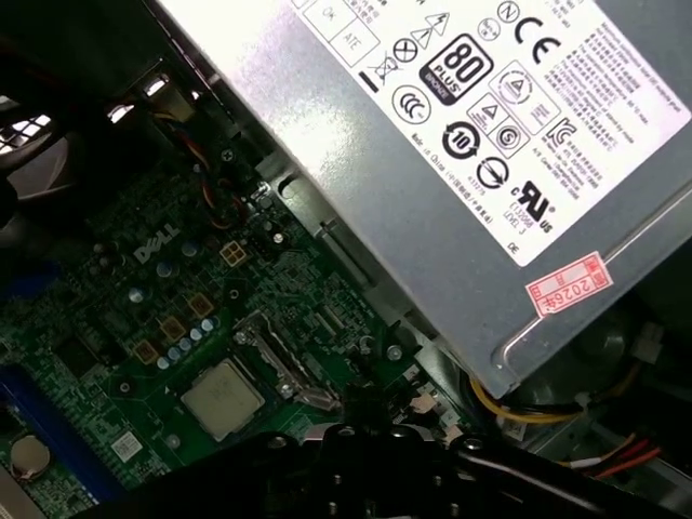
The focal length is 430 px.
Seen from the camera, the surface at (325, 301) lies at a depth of 0.222 metres.
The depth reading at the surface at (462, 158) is 0.078 metres.
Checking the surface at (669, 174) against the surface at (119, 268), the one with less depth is the surface at (669, 174).
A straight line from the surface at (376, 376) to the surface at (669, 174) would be 0.167 metres long.
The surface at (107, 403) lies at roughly 0.222 metres from the camera.
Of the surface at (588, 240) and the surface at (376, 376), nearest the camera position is the surface at (588, 240).
